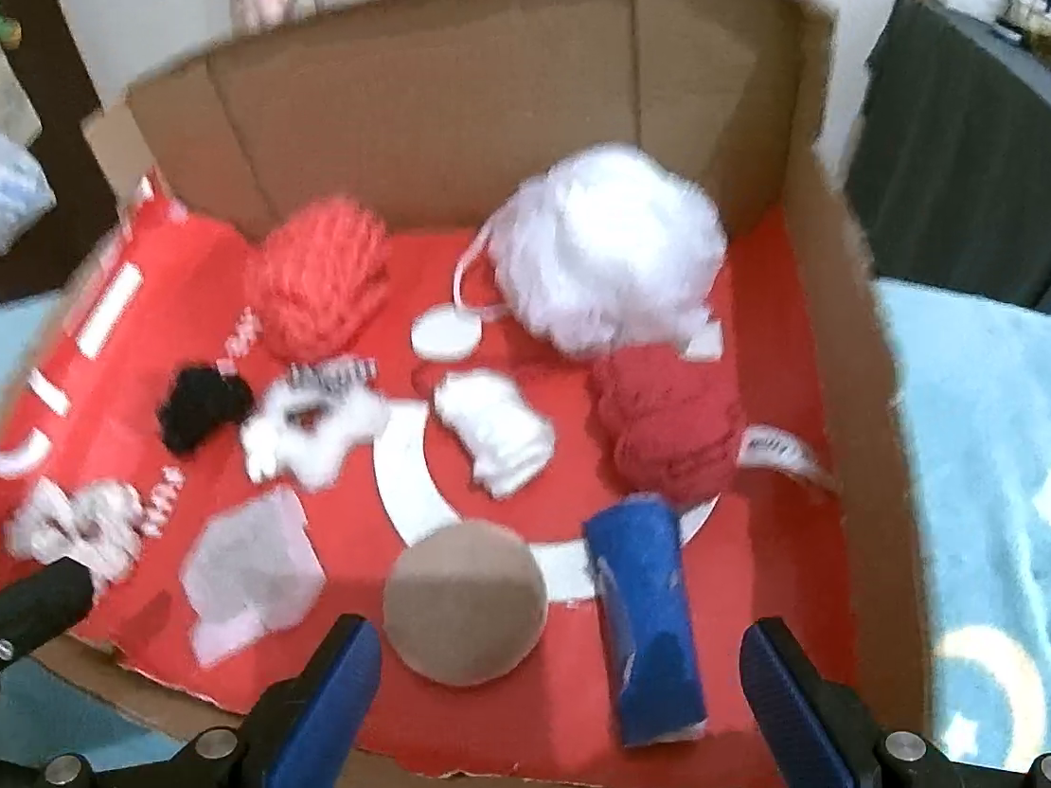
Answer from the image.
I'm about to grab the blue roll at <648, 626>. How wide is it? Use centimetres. 2.7
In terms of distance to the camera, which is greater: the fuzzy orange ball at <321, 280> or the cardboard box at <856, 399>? fuzzy orange ball
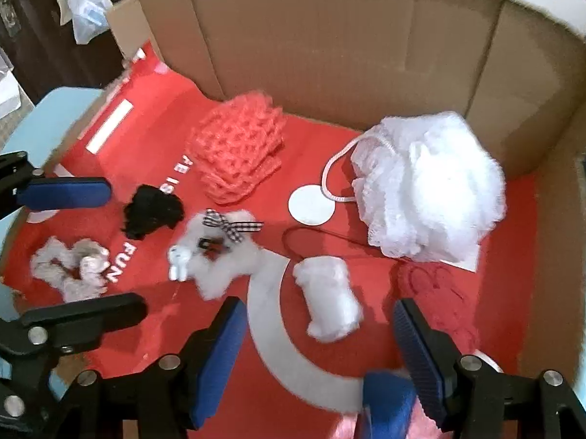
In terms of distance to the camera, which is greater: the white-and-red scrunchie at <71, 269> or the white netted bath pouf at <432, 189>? white-and-red scrunchie
